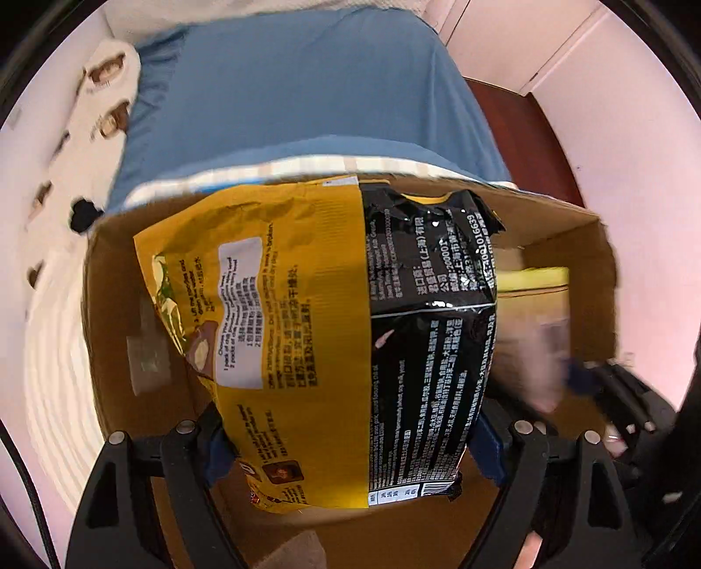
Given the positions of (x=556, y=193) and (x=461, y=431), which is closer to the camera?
(x=461, y=431)

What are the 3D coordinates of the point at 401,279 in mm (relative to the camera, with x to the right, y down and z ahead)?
(13, -3, 69)

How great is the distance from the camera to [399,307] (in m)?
0.07

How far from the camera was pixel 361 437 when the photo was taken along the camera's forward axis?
0.249 ft

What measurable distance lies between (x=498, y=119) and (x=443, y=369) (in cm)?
177.8

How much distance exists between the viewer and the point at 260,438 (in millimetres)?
73

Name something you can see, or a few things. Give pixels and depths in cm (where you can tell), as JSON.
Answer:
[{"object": "yellow-and-black snack bag", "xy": [333, 333], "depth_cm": 6.7}, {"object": "cardboard box", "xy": [565, 237]}, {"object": "pale yellow packet", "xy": [532, 302]}]

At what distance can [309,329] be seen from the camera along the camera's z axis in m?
0.07

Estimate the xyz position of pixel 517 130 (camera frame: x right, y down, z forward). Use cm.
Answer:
(104.9, -100.9, 122.1)

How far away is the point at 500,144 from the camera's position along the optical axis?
1.17 m

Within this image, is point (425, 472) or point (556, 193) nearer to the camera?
point (425, 472)

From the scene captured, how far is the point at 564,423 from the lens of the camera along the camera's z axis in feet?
0.60

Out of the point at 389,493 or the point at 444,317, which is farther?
the point at 389,493

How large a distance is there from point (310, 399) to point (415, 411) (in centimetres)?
3.2

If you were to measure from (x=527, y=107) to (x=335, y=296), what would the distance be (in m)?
2.21

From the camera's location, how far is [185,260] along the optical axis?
75 mm

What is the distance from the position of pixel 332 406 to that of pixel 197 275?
0.06 m

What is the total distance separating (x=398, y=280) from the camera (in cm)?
6.9
